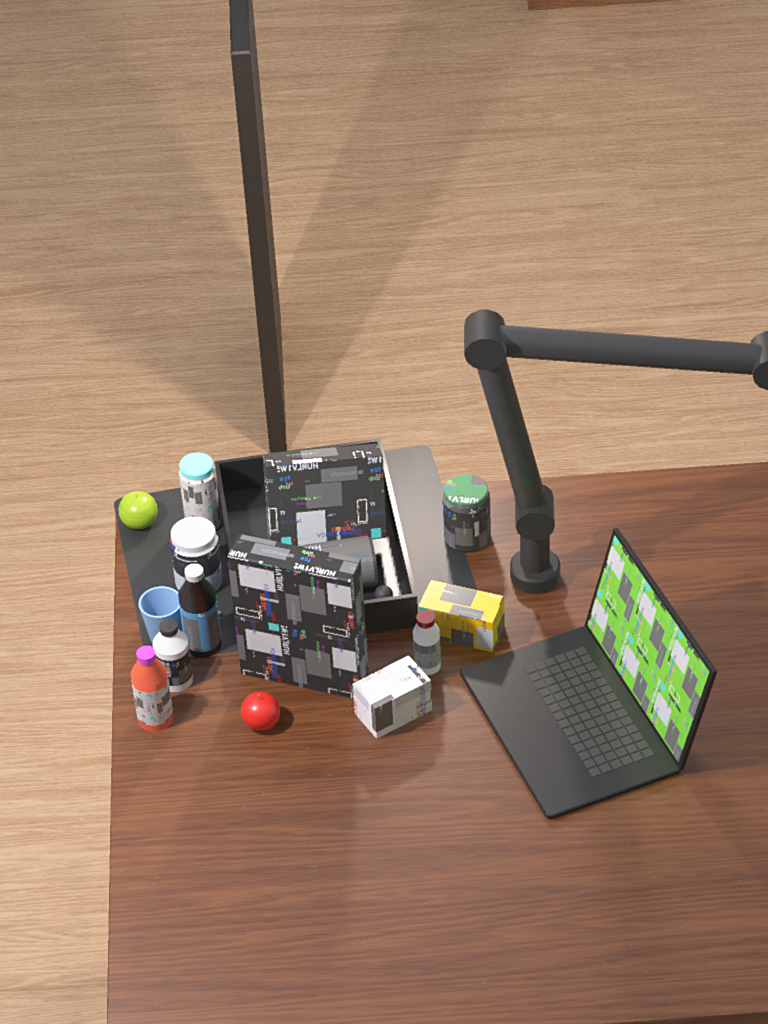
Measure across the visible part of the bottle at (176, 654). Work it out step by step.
True size ≈ 5.3 cm
Opposite edges: (157, 658), (189, 652)
Apparent size = √((189 - 157)² + (658 - 652)²) = 33 px
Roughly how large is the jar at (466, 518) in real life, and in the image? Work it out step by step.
True size ≈ 13.4 cm
Opposite edges: (465, 474), (468, 550)
Apparent size = √((468 - 465)² + (550 - 474)²) = 76 px
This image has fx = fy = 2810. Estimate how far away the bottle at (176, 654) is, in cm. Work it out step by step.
Distance = focal length · true size / apparent size = 2810 · 5.3 / 33 = 451.3 cm
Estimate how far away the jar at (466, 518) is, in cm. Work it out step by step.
Distance = focal length · true size / apparent size = 2810 · 13.4 / 76 = 495.4 cm
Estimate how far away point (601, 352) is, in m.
4.49
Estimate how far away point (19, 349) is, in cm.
651.8
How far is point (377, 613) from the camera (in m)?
4.76
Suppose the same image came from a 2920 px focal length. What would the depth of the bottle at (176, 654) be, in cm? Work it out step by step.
Distance = focal length · true size / apparent size = 2920 · 5.3 / 33 = 469.0 cm
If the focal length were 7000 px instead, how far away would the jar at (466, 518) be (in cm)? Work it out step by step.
Distance = focal length · true size / apparent size = 7000 · 13.4 / 76 = 1234.2 cm
